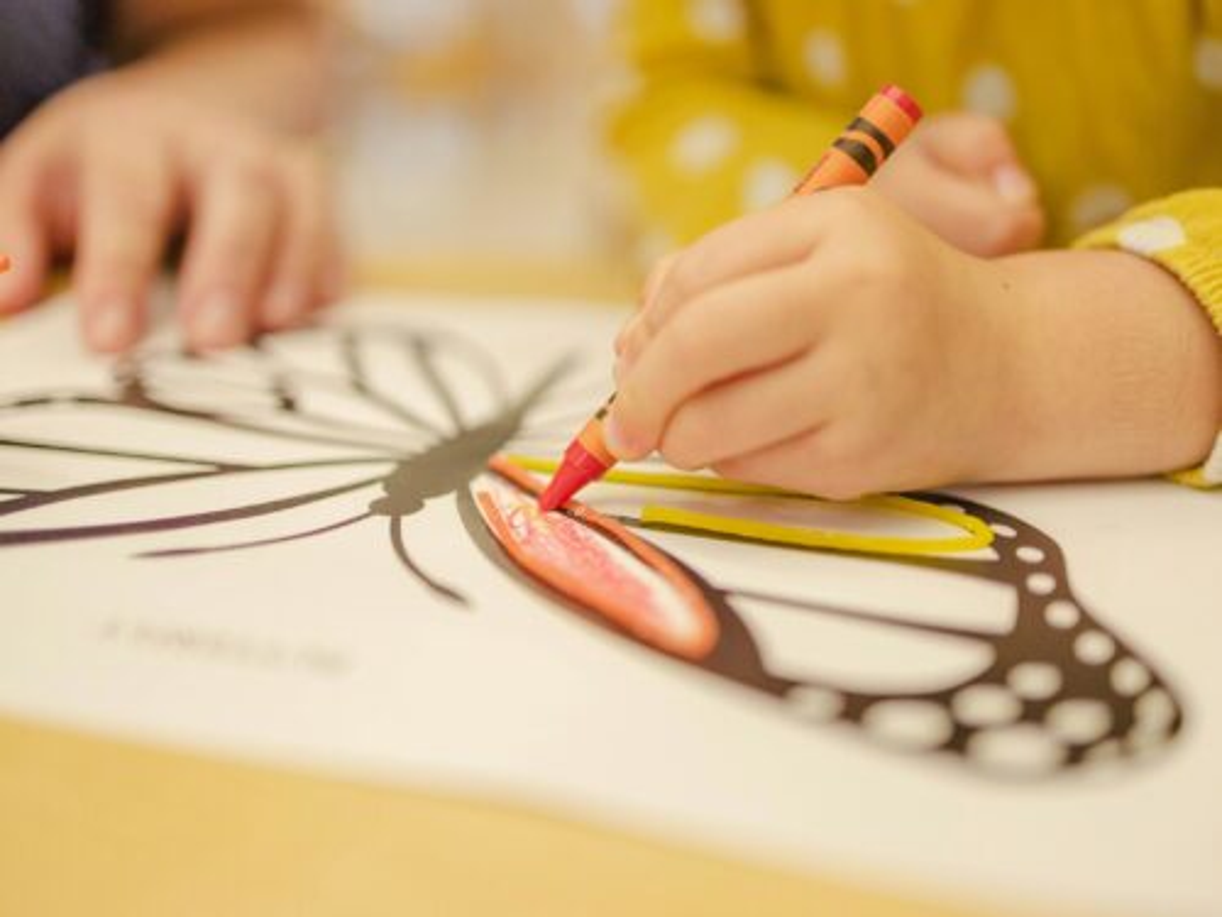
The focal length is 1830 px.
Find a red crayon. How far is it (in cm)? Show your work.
Pixel: (827, 174)
Edge pixels: (543, 507), (910, 96)
Span in the image = √((910 - 543)² + (507 - 96)²) = 551 px
Actual span ≈ 8.6 cm
Distance = focal length · actual span / span in the image = 1830 · 8.6 / 551 = 28.6 cm
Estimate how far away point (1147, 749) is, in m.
0.231
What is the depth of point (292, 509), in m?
0.290
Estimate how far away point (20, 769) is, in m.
0.235
